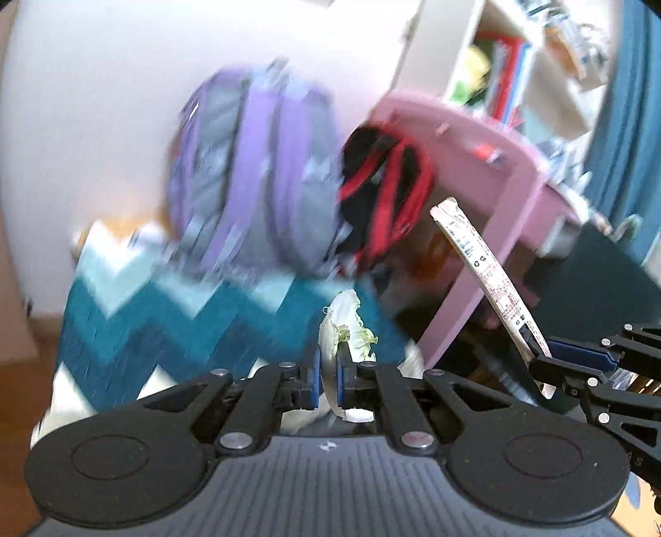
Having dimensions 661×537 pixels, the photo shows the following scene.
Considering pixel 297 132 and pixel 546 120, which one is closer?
pixel 297 132

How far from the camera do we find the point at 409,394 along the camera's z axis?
0.264 ft

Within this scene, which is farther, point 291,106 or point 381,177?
point 381,177

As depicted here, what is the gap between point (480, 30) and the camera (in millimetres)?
576

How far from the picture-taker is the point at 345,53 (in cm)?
59.9

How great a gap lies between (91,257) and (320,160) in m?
0.490

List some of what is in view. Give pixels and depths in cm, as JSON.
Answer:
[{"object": "white-green cabbage leaf", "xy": [345, 331], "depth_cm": 14.0}]

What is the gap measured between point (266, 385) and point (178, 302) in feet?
1.409

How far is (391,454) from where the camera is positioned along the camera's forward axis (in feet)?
0.180

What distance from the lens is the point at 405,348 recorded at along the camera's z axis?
0.530 metres

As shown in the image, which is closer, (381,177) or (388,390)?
(388,390)

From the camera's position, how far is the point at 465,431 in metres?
0.060

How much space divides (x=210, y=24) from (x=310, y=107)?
290 mm

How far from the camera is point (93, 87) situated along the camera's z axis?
39.8cm

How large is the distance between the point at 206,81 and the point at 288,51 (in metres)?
0.208

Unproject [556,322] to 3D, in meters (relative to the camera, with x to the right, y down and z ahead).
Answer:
(0.365, 0.074, 0.390)

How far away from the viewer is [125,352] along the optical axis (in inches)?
13.43

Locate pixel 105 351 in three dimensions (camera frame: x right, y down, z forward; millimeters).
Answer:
(-297, 101, 329)
